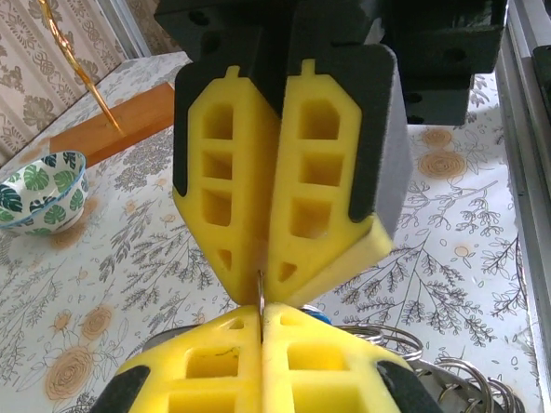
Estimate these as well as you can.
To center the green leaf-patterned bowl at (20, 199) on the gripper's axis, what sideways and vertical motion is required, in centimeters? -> 28.9cm left; 12.8cm down
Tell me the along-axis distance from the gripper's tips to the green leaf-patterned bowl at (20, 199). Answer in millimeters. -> 317mm
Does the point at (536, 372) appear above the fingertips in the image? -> no
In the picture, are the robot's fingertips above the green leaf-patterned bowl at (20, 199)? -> no
